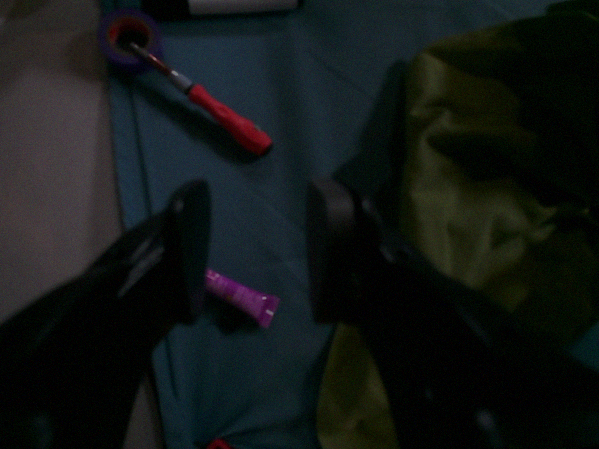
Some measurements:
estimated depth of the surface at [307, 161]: 29.8cm
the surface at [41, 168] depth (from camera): 25.9cm
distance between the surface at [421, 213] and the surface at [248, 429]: 21.5cm
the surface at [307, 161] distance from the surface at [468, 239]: 14.9cm
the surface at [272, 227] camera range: 28.4cm
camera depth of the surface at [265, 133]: 29.4cm
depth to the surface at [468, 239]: 29.3cm
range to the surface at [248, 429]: 25.3cm
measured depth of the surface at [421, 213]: 27.9cm
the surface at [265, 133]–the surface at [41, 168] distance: 18.7cm
